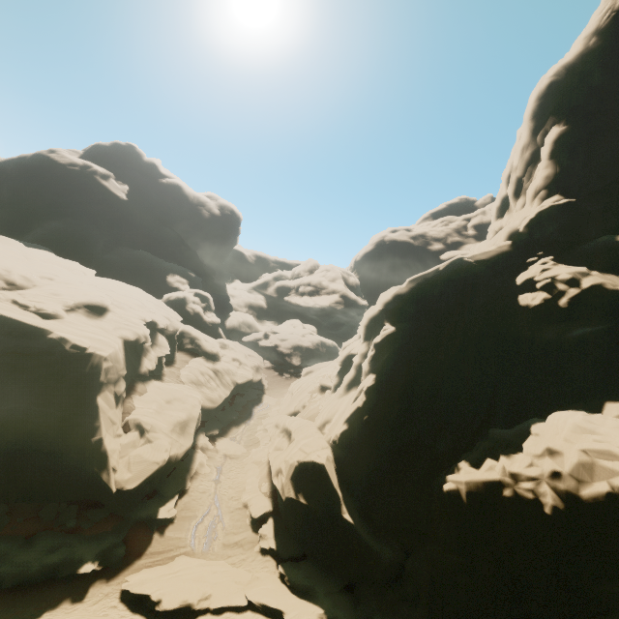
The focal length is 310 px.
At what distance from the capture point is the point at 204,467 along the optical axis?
942 inches

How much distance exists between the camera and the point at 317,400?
2964 centimetres

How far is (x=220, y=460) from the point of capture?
85.6ft

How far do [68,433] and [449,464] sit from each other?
2008 cm

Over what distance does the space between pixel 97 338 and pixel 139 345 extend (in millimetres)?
4987

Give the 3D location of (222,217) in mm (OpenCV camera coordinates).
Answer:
(-20365, -21730, 72812)

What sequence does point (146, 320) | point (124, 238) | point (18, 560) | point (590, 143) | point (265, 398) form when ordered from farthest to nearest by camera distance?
1. point (124, 238)
2. point (265, 398)
3. point (146, 320)
4. point (590, 143)
5. point (18, 560)

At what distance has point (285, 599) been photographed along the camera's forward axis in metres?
15.1

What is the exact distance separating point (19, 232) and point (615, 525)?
2520 inches

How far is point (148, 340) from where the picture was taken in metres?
25.9

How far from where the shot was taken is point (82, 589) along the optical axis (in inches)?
542

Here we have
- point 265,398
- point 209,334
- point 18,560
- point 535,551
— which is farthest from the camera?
point 209,334

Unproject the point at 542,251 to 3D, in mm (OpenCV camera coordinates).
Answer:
(14409, -3565, 19172)

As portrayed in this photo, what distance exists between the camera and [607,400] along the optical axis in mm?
12938

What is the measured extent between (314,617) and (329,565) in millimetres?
2876

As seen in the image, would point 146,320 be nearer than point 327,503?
No

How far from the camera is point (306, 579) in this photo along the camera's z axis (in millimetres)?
16281

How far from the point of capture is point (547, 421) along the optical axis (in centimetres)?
1248

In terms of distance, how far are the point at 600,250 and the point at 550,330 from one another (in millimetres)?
5191

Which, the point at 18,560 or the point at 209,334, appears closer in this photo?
the point at 18,560

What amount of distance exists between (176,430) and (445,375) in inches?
737

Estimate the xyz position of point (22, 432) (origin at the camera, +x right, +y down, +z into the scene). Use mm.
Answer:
(-14434, 6207, 15578)

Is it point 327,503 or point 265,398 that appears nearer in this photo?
point 327,503
